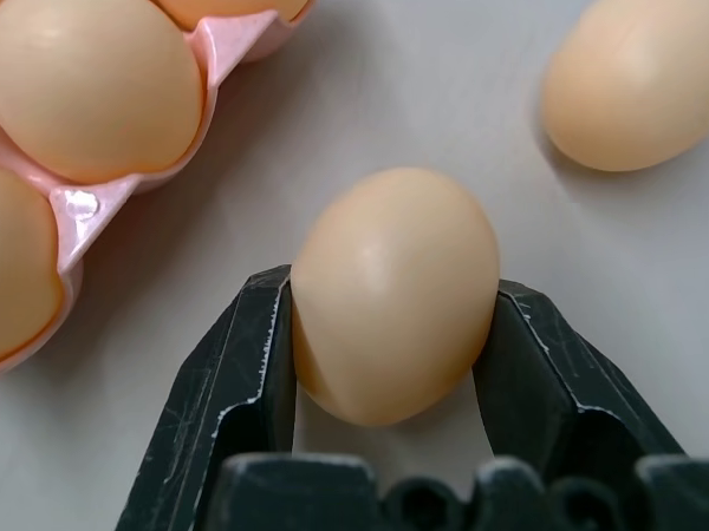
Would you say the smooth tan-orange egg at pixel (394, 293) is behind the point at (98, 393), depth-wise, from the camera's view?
No
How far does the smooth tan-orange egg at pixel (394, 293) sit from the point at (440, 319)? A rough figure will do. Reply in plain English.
distance from the point at (440, 319) to the smooth tan-orange egg at pixel (394, 293) is roughly 9 mm
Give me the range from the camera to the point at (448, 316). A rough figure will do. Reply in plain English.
The point at (448, 316) appears at a camera distance of 75 mm.
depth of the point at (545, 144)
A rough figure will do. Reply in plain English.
The point at (545, 144) appears at a camera distance of 118 mm.
